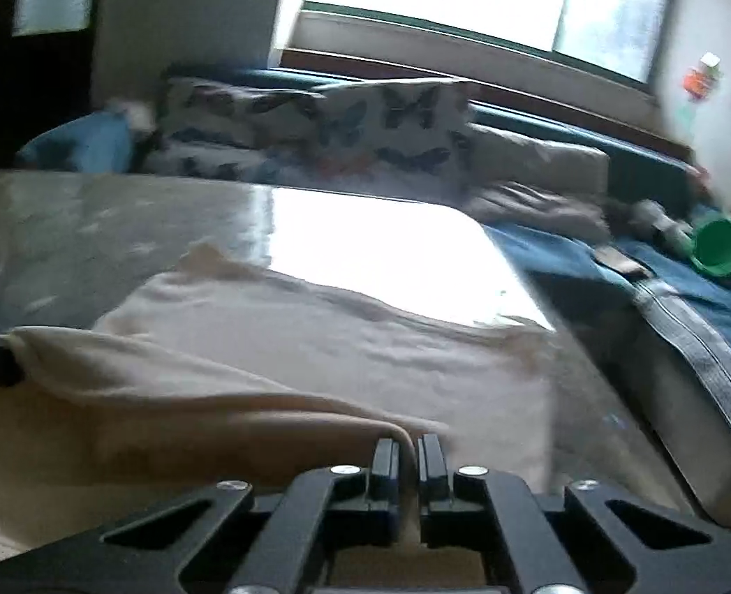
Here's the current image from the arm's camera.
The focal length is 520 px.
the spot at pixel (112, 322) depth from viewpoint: 12.4 inches
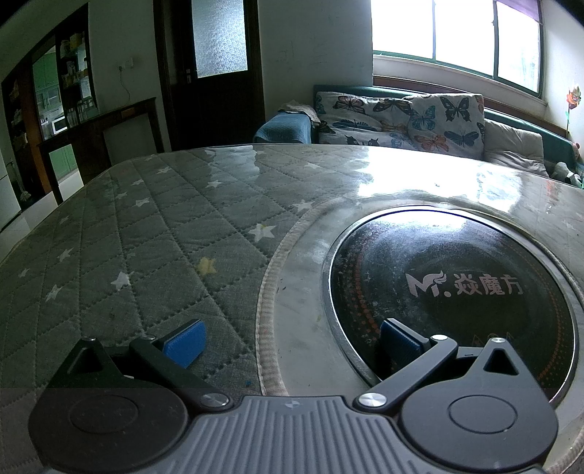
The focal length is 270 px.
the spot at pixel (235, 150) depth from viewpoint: 18.5 inches
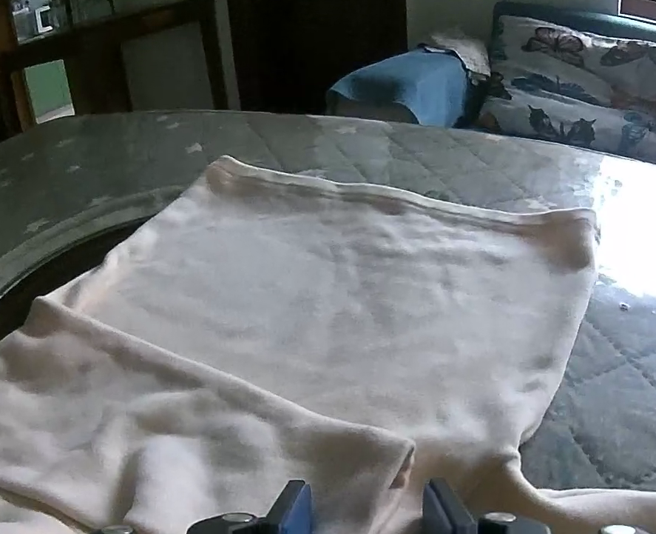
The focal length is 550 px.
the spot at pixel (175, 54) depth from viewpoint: 101.8 inches
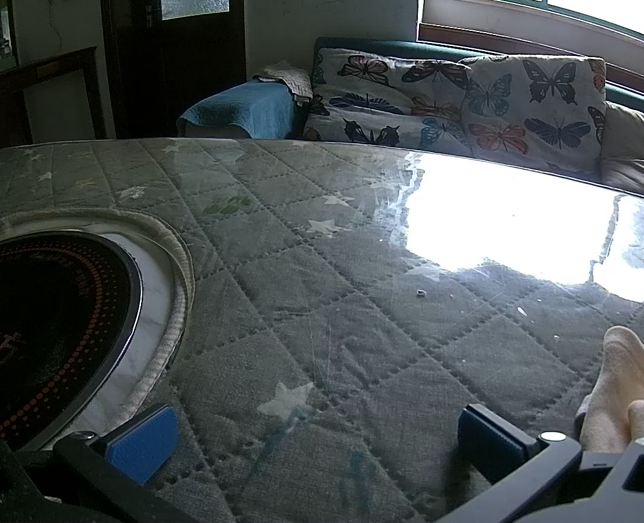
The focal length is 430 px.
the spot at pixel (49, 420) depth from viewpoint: 6.0 inches
